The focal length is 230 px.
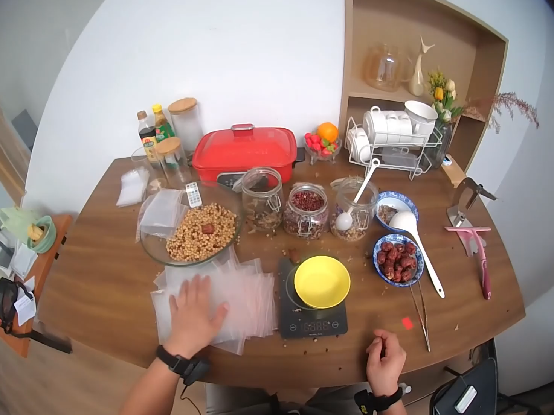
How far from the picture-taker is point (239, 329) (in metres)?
0.42

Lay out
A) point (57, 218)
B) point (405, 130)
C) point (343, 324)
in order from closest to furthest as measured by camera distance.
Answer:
point (343, 324)
point (405, 130)
point (57, 218)

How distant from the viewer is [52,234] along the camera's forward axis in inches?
33.70

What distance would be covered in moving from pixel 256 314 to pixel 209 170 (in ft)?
1.48

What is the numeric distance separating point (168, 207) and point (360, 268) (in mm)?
533

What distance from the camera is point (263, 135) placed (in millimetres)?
706

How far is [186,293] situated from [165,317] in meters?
0.09

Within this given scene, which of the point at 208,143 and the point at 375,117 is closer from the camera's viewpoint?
the point at 375,117

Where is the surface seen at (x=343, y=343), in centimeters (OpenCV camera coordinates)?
(14.8, 28.7, 41.9)

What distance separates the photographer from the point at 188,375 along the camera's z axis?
326 mm

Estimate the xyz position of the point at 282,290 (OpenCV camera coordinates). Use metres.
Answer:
(0.014, 0.185, 0.497)

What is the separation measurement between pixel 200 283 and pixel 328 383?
0.37 metres

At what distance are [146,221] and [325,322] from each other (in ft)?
1.69

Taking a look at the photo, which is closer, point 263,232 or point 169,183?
point 263,232

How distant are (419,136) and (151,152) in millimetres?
919

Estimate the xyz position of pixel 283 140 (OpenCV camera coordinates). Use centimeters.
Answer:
(2.3, -21.2, 71.9)

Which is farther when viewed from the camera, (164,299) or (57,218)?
(57,218)

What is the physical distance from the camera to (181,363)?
0.31 m

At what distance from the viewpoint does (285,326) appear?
0.44m

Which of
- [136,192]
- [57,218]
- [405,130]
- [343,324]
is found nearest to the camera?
[343,324]

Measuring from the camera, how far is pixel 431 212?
65.4 centimetres

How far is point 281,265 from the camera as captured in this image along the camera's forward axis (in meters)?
0.55

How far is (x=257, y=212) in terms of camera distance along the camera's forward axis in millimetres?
611
